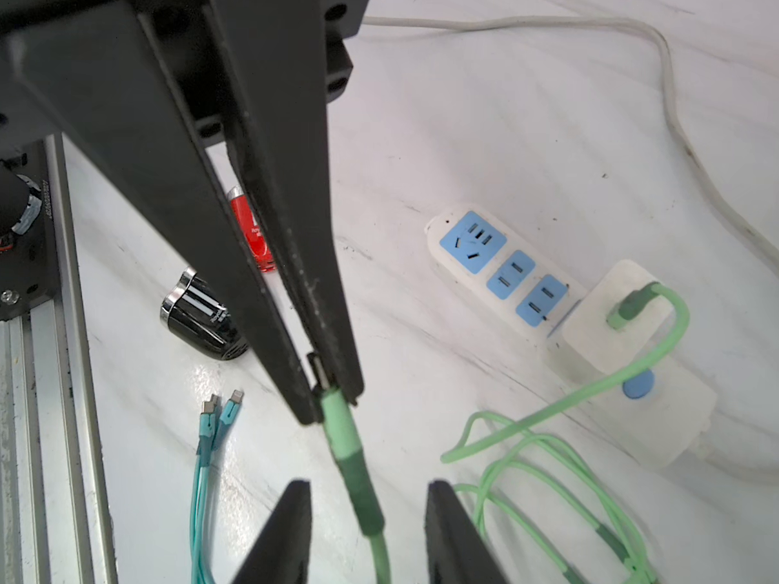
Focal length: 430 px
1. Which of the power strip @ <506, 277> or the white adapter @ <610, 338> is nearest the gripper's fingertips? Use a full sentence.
Of the two candidates, the power strip @ <506, 277> and the white adapter @ <610, 338>, the one nearest the TCP is the white adapter.
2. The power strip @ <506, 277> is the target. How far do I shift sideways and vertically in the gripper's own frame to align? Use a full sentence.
The sideways and vertical offset from the gripper's axis to the power strip @ <506, 277> is 9.0 cm to the right and 4.6 cm down.
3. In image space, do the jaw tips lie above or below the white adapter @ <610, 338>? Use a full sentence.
The jaw tips appear below the white adapter @ <610, 338> in the photo.
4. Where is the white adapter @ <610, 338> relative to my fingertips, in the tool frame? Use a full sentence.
In the gripper's frame, the offset from the fingertips to the white adapter @ <610, 338> is 11.6 cm to the right, 3.4 cm down and 11.0 cm forward.
